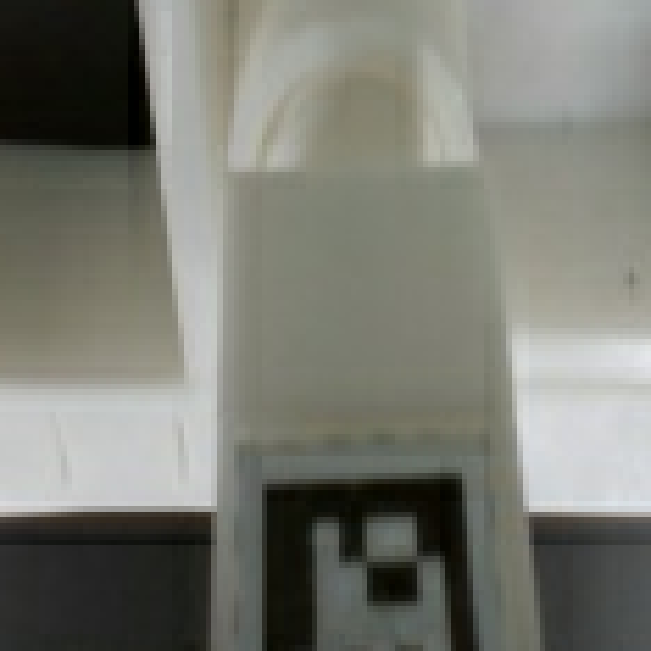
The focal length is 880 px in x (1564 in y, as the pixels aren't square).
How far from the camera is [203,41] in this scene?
0.108 m

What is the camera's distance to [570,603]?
0.225 meters

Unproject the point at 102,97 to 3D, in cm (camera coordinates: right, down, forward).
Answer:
(-3.7, -2.2, 14.6)

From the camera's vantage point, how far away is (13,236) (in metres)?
0.144

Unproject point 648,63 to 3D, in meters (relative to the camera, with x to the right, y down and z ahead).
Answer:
(0.051, -0.023, 0.138)

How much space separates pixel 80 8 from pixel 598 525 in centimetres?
13.6

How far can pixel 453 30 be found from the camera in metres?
0.109

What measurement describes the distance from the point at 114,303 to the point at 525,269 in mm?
64

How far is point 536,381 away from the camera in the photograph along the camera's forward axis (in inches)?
5.26

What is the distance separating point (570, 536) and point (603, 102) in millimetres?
85

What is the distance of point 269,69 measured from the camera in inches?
4.20

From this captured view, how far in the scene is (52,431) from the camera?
13.8cm

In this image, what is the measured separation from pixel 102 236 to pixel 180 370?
0.069 feet

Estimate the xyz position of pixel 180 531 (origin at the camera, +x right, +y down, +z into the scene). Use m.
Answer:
(-0.035, 0.028, 0.211)

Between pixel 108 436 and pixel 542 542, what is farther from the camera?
pixel 542 542

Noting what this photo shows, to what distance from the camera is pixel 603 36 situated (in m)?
0.136

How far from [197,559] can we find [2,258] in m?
0.086

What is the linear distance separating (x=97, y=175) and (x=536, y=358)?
7.5 centimetres

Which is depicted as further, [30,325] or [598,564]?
[598,564]

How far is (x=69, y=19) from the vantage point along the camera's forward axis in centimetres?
13.9
